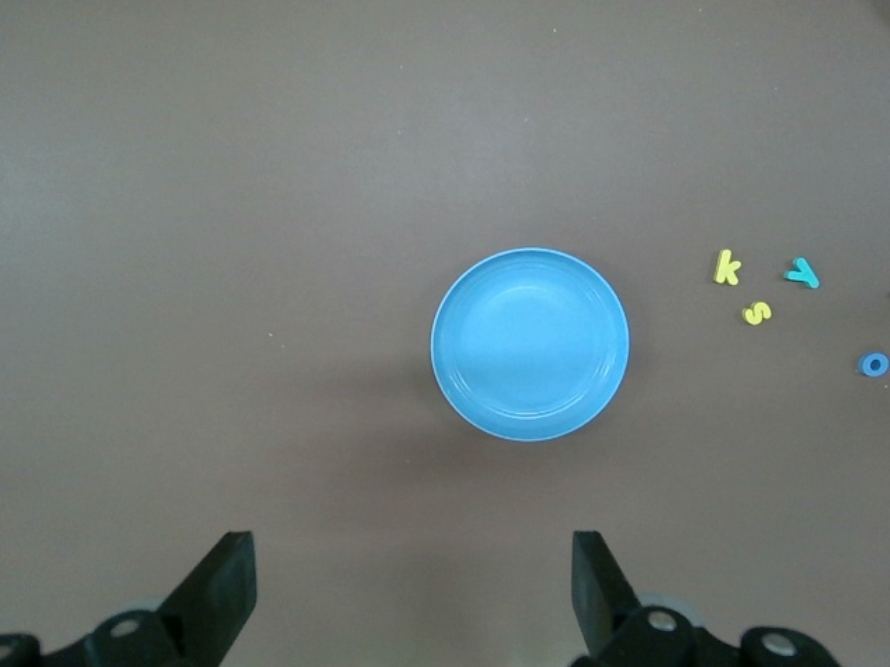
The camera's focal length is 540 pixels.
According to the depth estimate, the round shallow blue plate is 55.6 cm from the camera.
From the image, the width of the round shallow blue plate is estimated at 19.6 cm.
